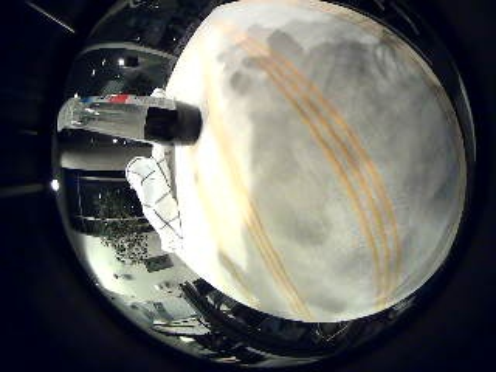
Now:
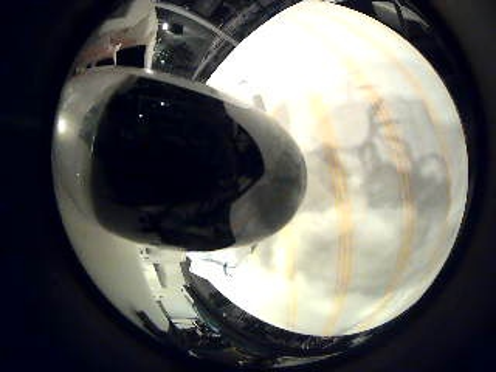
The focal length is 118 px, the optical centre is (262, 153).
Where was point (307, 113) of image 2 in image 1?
[184, 90]
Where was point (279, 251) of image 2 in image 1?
[180, 184]
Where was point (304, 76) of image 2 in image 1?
[187, 70]
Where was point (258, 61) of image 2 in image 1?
[177, 73]
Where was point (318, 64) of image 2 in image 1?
[193, 58]
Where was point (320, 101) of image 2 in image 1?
[188, 80]
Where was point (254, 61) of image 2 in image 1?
[176, 74]
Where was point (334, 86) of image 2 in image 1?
[194, 66]
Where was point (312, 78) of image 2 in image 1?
[189, 69]
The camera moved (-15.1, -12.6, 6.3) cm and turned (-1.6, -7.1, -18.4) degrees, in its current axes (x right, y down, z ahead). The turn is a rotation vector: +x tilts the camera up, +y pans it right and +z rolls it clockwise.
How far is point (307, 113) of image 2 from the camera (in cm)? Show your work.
Match in image 1: (184, 90)
Lens distortion: too large to triangulate
Depth by eye ≈ 15.1 cm
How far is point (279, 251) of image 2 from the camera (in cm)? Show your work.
Match in image 1: (180, 184)
Lens distortion: too large to triangulate
Depth by eye ≈ 12.7 cm
